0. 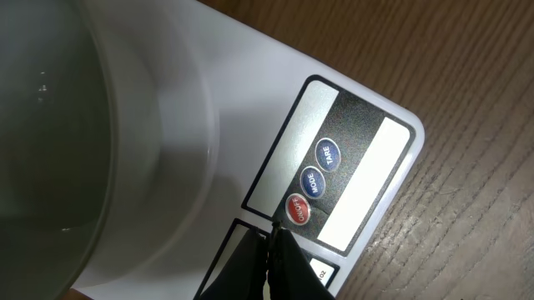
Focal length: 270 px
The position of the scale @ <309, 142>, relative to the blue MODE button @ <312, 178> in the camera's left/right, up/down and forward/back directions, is 2 millimetres to the left, 16 millimetres up and 2 millimetres back.
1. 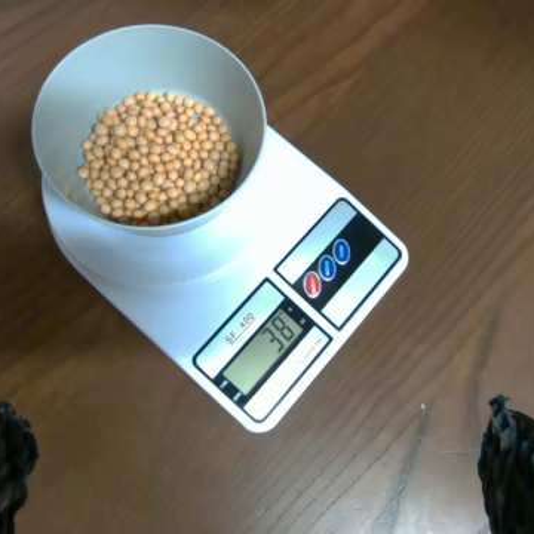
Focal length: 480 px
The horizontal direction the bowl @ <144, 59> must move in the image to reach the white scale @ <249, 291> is right.
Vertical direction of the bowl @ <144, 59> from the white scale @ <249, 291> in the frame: up
